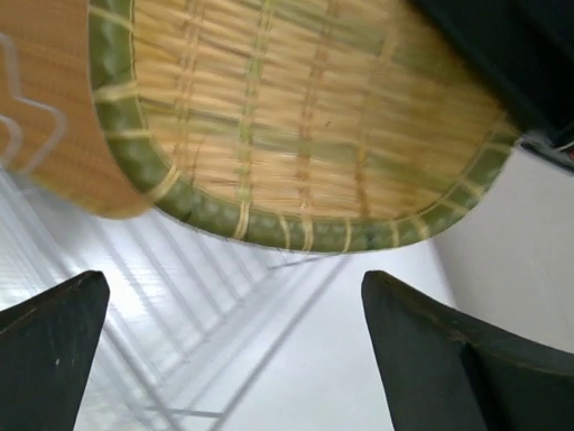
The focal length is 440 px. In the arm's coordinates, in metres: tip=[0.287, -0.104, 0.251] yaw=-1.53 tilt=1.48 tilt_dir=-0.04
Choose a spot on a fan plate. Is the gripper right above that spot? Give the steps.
Fan plate: at (303, 124)
Spot straight below the gripper: (25, 396)
Offset right in the picture: about 0.009 m
Offset up in the picture: about 0.055 m
Picture right, in the arm's axes = (cos(yaw), sin(yaw)) = (cos(-1.53), sin(-1.53)) = (0.041, -0.999)
Picture up, in the arm's axes = (-sin(yaw), cos(yaw)) = (0.999, 0.041)
Move = offset right * picture right + offset up * picture up = 0.009 * (0.041, -0.999) + 0.055 * (0.999, 0.041) = (0.055, -0.007) m
Goal = tip + move = (0.287, -0.104) + (0.055, -0.007) = (0.342, -0.111) m
Length of the move = sqrt(0.055^2 + (-0.007)^2) = 0.055 m
Lined up (within 0.02 m)? 0.055 >= 0.02, so no
